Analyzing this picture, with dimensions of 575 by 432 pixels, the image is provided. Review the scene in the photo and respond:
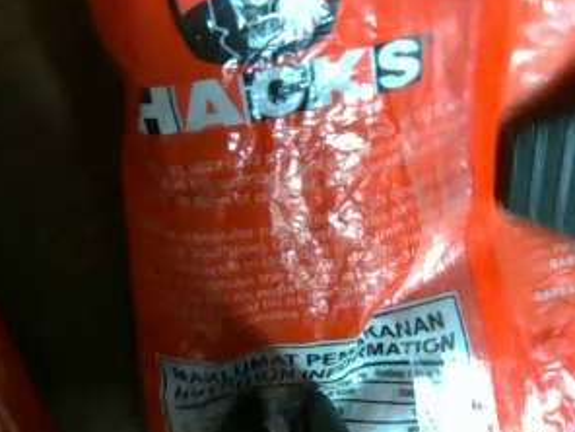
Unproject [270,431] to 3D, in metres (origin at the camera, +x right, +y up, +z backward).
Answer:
(-0.002, -0.030, -0.087)

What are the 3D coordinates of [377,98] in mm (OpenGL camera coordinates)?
(11, 15, -79)

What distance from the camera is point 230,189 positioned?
79 mm

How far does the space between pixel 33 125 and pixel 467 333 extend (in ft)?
0.23

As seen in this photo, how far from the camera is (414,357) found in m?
0.09

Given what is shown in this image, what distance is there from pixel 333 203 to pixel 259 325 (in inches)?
0.75

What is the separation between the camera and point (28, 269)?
8.9cm

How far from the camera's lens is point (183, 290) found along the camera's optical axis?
0.08m

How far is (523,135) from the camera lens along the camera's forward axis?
0.09m

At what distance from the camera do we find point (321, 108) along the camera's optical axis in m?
0.08

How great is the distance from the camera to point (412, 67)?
0.08 metres

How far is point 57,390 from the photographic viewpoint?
9.3 centimetres

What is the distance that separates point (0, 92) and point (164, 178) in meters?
0.03

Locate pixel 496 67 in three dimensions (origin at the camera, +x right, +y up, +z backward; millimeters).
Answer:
(29, 20, -87)

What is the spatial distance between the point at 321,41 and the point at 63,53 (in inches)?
1.51

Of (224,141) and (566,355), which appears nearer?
(224,141)

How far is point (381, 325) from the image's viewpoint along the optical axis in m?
0.09

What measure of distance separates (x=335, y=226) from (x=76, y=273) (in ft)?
0.13

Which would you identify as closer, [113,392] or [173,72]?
[173,72]
